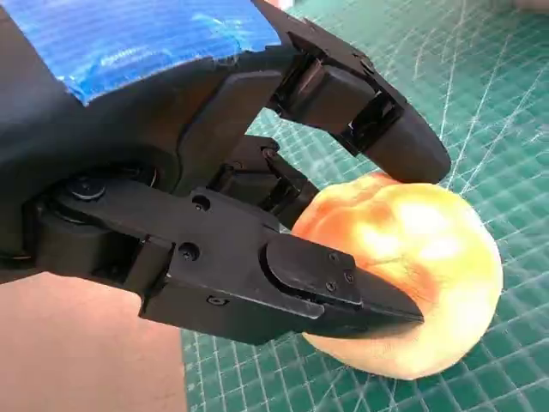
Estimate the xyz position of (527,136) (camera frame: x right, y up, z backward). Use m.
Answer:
(0.126, 0.036, -0.164)

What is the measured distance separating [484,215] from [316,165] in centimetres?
9.6

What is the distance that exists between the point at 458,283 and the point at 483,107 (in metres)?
0.133

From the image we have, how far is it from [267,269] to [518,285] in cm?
11.3

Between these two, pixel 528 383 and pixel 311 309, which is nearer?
pixel 311 309

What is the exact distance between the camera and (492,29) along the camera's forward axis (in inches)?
8.61

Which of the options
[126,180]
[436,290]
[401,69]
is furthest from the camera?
[401,69]

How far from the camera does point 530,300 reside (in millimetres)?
124

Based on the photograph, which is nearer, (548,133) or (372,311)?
(372,311)

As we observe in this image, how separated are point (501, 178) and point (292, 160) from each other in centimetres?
11.7

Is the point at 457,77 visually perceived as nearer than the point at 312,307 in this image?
No

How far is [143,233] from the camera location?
0.062 m

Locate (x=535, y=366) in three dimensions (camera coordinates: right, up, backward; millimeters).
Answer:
(88, -53, -112)

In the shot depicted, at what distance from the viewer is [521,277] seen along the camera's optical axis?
13.0 cm

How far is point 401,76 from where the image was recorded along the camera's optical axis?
229 millimetres

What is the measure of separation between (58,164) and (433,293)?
0.099 meters

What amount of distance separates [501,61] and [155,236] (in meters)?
0.230

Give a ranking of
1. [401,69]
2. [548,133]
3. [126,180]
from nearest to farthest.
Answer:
1. [126,180]
2. [548,133]
3. [401,69]

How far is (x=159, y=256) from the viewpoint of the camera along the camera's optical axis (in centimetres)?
6.4

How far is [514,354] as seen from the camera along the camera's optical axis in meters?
0.117

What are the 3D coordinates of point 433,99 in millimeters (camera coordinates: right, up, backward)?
(98, 66, -204)

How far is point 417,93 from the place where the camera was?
8.40 inches

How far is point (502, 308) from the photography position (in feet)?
0.414
